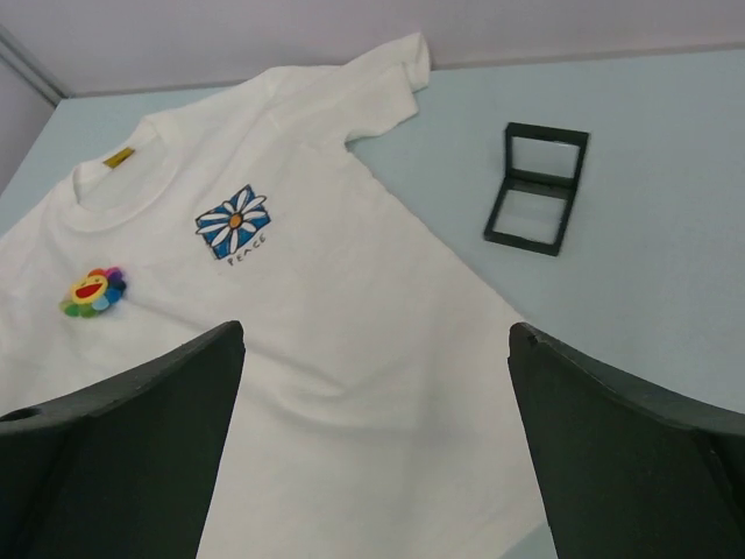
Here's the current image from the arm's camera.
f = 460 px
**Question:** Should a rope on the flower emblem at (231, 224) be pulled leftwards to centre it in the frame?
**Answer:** no

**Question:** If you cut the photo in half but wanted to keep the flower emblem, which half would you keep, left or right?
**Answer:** left

